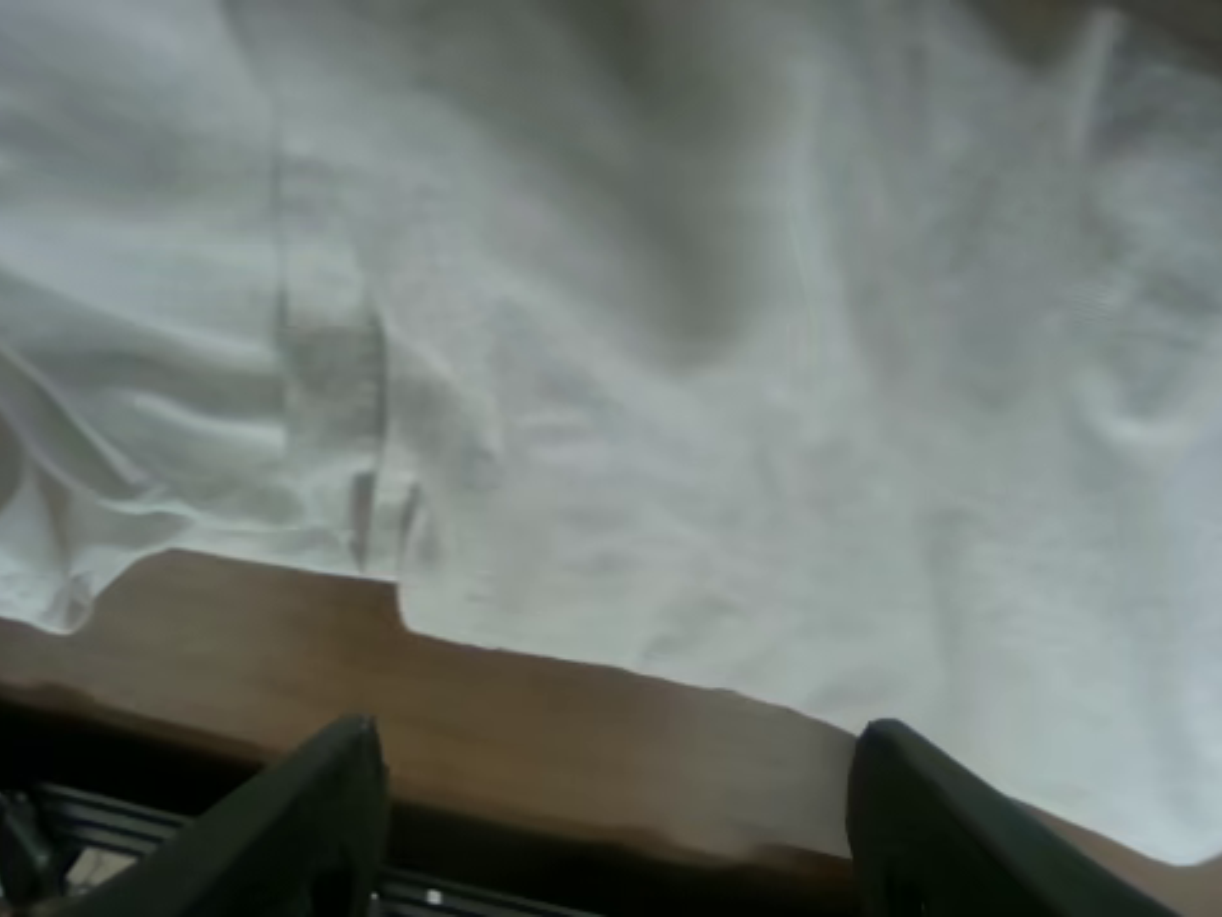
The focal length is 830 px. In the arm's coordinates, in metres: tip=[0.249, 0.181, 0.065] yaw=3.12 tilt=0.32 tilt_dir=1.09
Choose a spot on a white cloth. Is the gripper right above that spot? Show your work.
White cloth: at (831, 345)
Spot straight below the gripper: (678, 380)
Error right in the image ~ 0.026 m
Error up in the image ~ 0.011 m
Image right, in the arm's axes = (cos(yaw), sin(yaw)) = (cos(3.12), sin(3.12)) = (-1.000, 0.022)
Image up, in the arm's axes = (-sin(yaw), cos(yaw)) = (-0.022, -1.000)
Move = error right * image right + error up * image up = 0.026 * (-1.000, 0.022) + 0.011 * (-0.022, -1.000) = (-0.026, -0.010) m
Goal = tip + move = (0.249, 0.181) + (-0.026, -0.010) = (0.223, 0.171) m
Distance to move = sqrt((-0.026)**2 + (-0.010)**2) = 0.028 m
Lined up (within 0.02 m)? 0.028 >= 0.02, so no
